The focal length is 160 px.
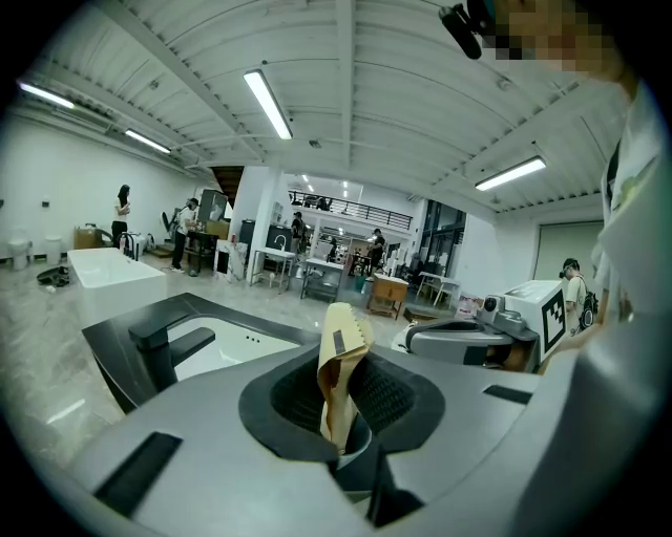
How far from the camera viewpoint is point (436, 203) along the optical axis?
5346 mm

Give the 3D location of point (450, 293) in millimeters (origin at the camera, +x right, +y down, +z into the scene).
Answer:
(3165, 695, 3814)

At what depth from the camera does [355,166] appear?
10.419ft

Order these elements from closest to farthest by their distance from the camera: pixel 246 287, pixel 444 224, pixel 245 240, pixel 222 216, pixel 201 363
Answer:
pixel 201 363
pixel 246 287
pixel 245 240
pixel 222 216
pixel 444 224

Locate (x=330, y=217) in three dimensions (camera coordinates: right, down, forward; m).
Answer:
(-0.205, -1.708, 5.212)

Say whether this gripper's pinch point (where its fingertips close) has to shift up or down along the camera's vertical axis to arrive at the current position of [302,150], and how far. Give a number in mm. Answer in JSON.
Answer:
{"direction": "up", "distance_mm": 2615}

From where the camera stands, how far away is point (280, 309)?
2458mm

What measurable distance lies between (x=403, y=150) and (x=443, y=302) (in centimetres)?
425.2

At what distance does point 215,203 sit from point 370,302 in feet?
16.388

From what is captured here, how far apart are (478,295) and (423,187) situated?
3372 millimetres

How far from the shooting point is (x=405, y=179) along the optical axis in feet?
10.441

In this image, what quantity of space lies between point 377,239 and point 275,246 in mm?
2898

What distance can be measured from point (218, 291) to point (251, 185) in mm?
2867

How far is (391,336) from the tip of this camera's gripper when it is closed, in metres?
2.724

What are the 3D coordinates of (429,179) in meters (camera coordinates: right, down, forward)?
(2.081, -1.968, 2.971)

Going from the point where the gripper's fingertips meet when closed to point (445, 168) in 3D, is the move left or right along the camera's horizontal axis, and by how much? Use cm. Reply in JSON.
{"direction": "right", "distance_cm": 186.1}

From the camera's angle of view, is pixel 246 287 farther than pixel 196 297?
Yes

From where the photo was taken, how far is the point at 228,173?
3.926 m

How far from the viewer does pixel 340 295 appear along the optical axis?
3.720 meters

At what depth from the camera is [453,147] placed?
5.823 ft

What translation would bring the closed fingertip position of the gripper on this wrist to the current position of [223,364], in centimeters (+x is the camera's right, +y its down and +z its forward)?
(-36.5, 25.2, 28.4)

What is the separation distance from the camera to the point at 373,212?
543.4 cm

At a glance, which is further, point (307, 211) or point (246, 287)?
point (307, 211)

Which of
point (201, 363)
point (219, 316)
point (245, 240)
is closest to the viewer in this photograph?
point (201, 363)

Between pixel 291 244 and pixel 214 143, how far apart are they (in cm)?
318.5

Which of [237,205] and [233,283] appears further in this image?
[237,205]

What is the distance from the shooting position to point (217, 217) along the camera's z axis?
4007 mm
